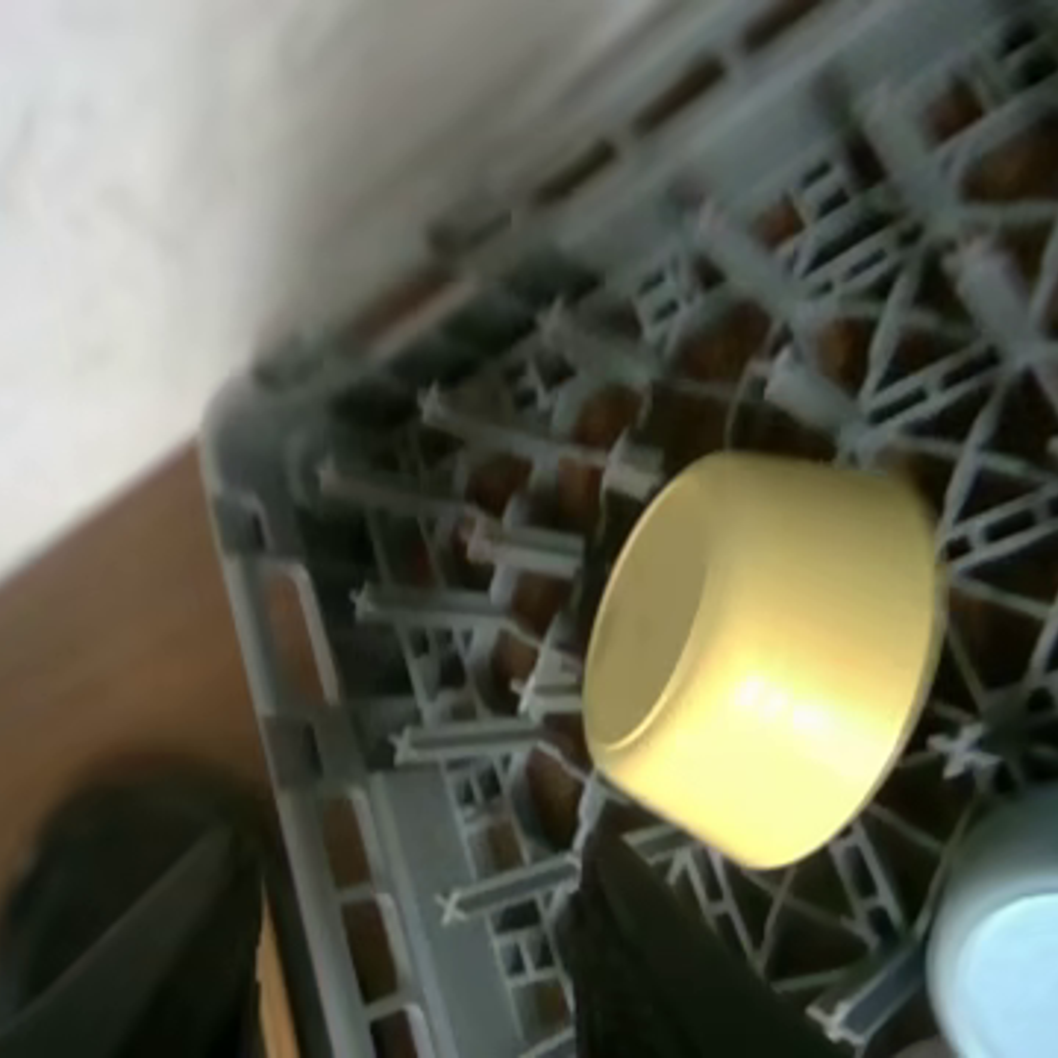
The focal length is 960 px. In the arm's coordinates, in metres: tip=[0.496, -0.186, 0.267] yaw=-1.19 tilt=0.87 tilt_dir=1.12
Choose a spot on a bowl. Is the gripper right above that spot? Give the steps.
Bowl: at (768, 648)
Going straight down, the gripper lands at: (863, 772)
Offset right in the picture ≈ -0.017 m
Offset up in the picture ≈ 0.030 m
Picture right, in the arm's axes = (cos(yaw), sin(yaw)) = (cos(-1.19), sin(-1.19)) = (0.372, -0.928)
Picture up, in the arm's axes = (-sin(yaw), cos(yaw)) = (0.928, 0.372)
Move = offset right * picture right + offset up * picture up = -0.017 * (0.372, -0.928) + 0.030 * (0.928, 0.372) = (0.022, 0.027) m
Goal = tip + move = (0.496, -0.186) + (0.022, 0.027) = (0.518, -0.159) m
Length of the move = sqrt(0.022^2 + 0.027^2) = 0.035 m
Lined up (within 0.02 m)? 0.035 >= 0.02, so no
